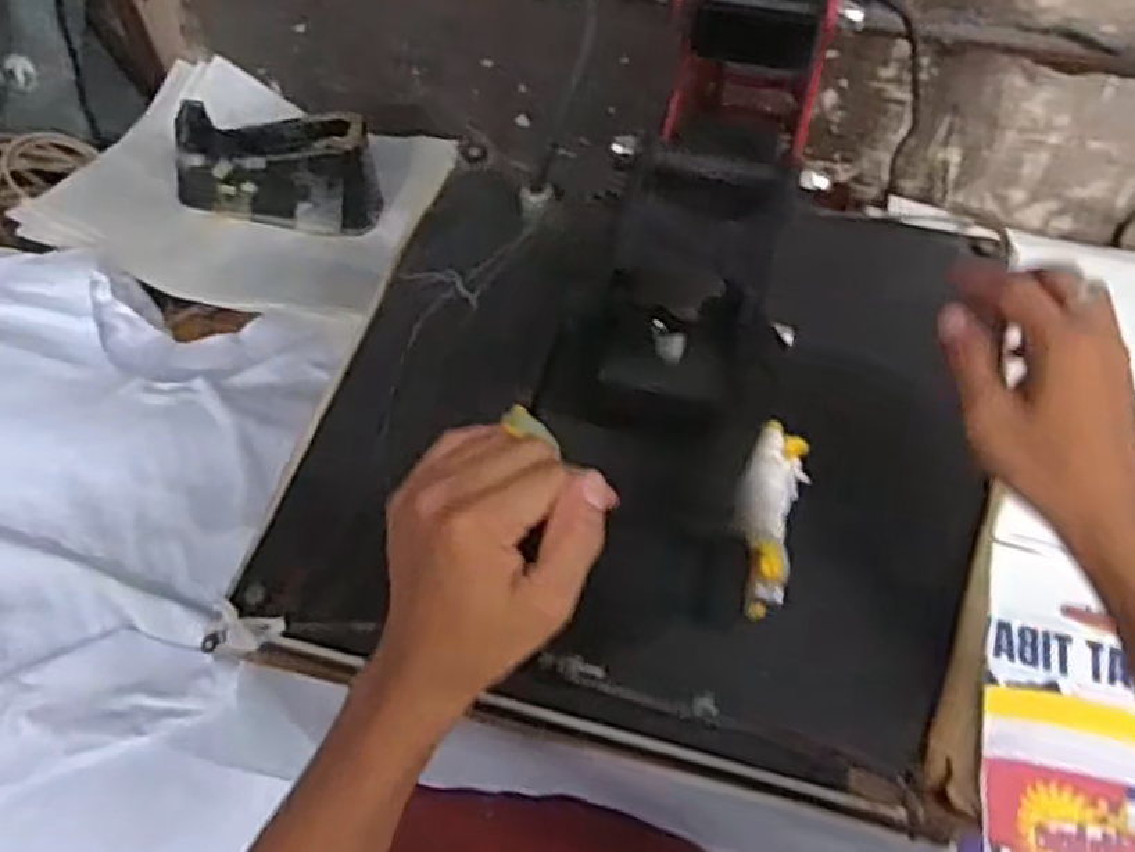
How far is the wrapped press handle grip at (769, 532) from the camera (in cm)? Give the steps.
Edges: (786, 430), (745, 616)
True span ≈ 8.7 cm
Apparent span = √((786 − 745)² + (616 − 430)²) = 190 px
Focal length ≈ 980 px
Depth = focal length × true span / apparent span = 980 × 8.7 / 190 = 44.9 cm
